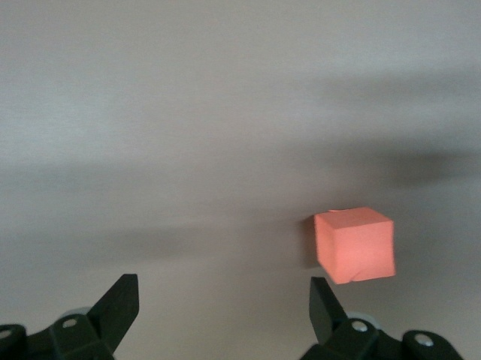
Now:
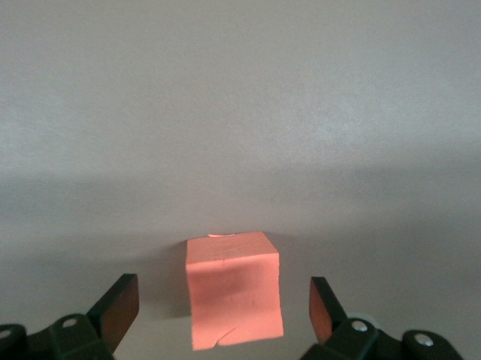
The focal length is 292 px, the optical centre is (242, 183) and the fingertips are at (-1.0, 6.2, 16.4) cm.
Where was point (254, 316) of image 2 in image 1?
[375, 263]
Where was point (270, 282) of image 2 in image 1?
[385, 241]
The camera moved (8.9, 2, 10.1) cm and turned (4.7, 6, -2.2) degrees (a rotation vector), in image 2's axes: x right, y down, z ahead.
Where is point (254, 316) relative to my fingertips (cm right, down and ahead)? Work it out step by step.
Match in image 1: (375, 263)
Lens distortion: small
With the camera's turn undone = (375, 263) rotated by (-4.7, -6, 2.2) degrees = (339, 290)
Shift in x = 339 - 254 = 85 px
Pixels from centre = 339 - 242 = 97 px
Depth = (focal length * move right - pixels from centre * move ahead) / shift = (292 * 8.9 - 97 * 10.1) / 85 = (2598.8 - 979.7) / 85 = 1619.1 / 85 = 19.0 cm
Right of the camera = (x - centre x) * depth / focal length = (254 - 242) * 19.0 / 292 = 0.8 cm
Down from the camera = (y - centre y) * depth / focal length = (316 - 183) * 19.0 / 292 = 8.7 cm
From the fingertips = (right, down, depth) - fingertips = (0.8, 8.7, 19.0) - (-1.0, 6.2, 16.4) = (1.8, 2.5, 2.6) cm
Would closing now pinch that exact spot? no
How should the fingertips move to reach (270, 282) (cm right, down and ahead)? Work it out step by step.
Match in image 1: (385, 241)
Lens distortion: small
With the camera's turn undone = (385, 241) rotated by (-4.7, -6, 2.2) degrees = (349, 268)
Shift in x = 349 - 270 = 79 px
Pixels from centre = 349 - 242 = 107 px
Depth = (focal length * move right - pixels from centre * move ahead) / shift = (292 * 8.9 - 107 * 10.1) / 79 = (2598.8 - 1080.7) / 79 = 1518.1 / 79 = 19.2 cm
Right of the camera = (x - centre x) * depth / focal length = (270 - 242) * 19.2 / 292 = 1.8 cm
Down from the camera = (y - centre y) * depth / focal length = (282 - 183) * 19.2 / 292 = 6.5 cm
From the fingertips = (right, down, depth) - fingertips = (1.8, 6.5, 19.2) - (-1.0, 6.2, 16.4) = (2.8, 0.3, 2.8) cm
Would closing now pinch that exact spot? no
